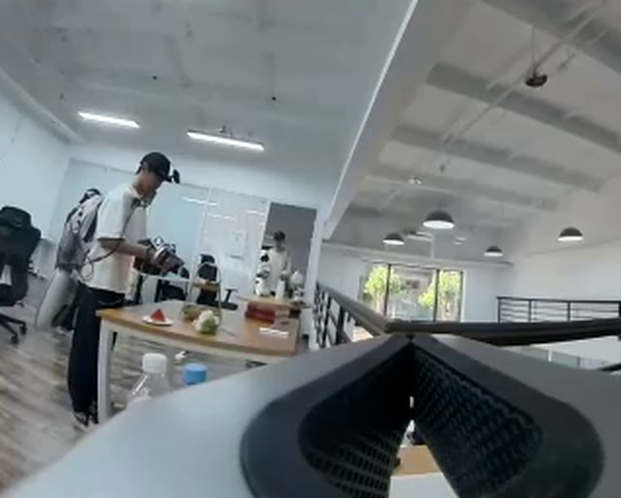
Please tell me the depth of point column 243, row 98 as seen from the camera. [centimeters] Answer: 452.0 cm.
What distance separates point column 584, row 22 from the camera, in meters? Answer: 1.147 m.
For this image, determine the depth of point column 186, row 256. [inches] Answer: 208.9 in.
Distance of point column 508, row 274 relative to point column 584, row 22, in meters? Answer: 6.455 m.
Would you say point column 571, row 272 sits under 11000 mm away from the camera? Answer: Yes.
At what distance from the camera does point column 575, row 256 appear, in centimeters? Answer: 496.3 cm.
